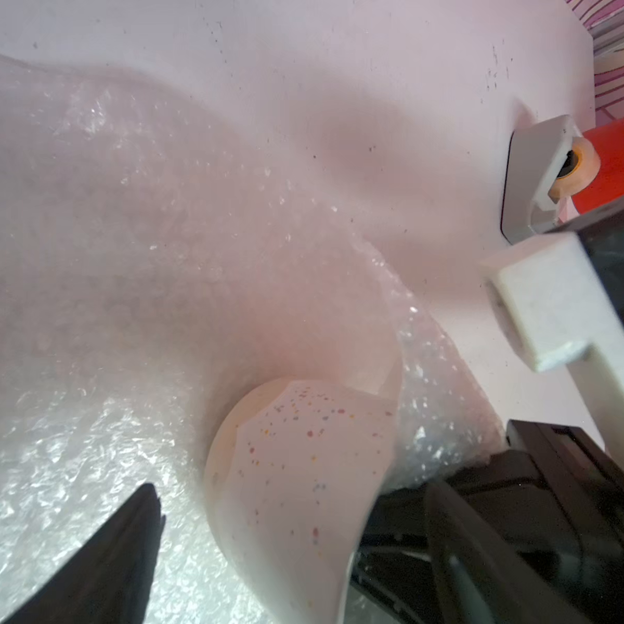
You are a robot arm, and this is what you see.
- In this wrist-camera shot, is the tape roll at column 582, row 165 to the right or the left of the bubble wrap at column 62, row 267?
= right
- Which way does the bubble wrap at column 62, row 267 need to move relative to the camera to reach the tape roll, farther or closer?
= farther
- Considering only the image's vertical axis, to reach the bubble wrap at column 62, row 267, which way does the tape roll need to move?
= down
